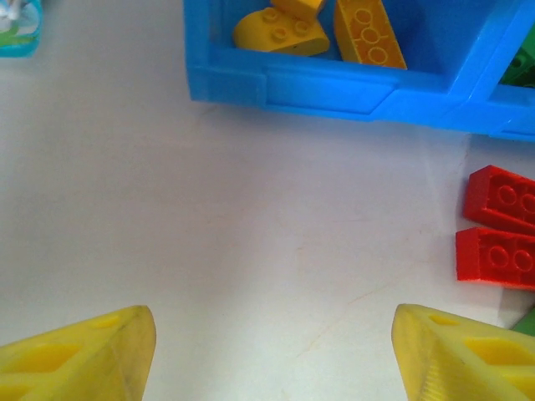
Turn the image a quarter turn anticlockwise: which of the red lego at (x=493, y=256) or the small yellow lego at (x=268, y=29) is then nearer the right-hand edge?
The red lego.

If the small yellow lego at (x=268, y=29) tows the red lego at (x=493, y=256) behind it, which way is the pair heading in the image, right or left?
Left.

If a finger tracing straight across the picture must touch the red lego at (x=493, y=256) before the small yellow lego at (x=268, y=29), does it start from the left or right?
Right.

